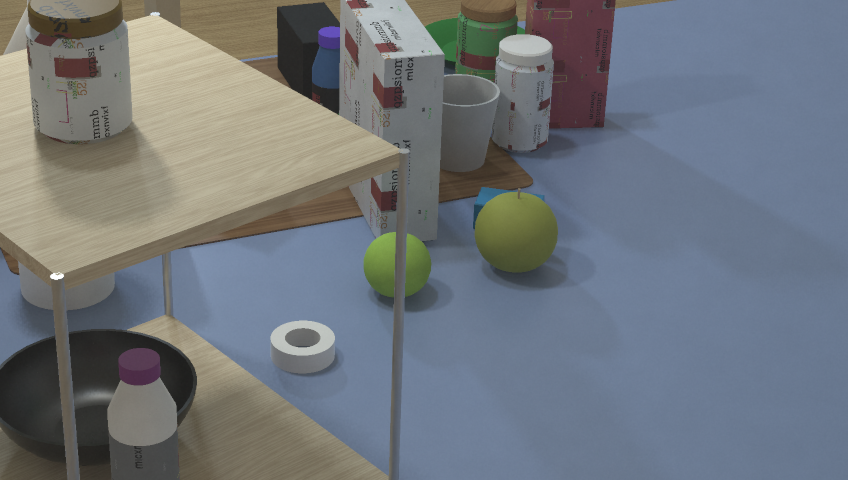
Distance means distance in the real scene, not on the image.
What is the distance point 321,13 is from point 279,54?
3.06 inches

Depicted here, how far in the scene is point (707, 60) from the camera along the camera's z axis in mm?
2174

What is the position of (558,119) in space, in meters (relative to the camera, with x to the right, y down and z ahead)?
(0.154, -0.138, 1.983)

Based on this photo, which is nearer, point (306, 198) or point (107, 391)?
point (306, 198)

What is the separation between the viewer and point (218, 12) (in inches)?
167.42

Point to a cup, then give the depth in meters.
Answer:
[466, 121], 1.842 meters

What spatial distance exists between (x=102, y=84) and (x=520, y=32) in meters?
1.046

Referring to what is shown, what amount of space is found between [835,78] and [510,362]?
2.568 ft

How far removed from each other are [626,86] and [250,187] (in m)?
0.993

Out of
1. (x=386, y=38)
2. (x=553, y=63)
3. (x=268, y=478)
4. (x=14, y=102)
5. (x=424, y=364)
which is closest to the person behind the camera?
(x=14, y=102)

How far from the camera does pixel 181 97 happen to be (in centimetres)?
130.8

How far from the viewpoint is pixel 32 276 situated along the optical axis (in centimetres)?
160.1

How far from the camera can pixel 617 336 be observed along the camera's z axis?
160.8cm

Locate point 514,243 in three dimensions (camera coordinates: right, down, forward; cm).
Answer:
(8.7, 0.3, 165.8)

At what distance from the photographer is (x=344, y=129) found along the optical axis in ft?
4.165

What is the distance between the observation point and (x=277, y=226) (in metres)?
1.763

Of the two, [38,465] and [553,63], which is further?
[553,63]

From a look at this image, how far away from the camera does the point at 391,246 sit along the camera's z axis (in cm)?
162.5
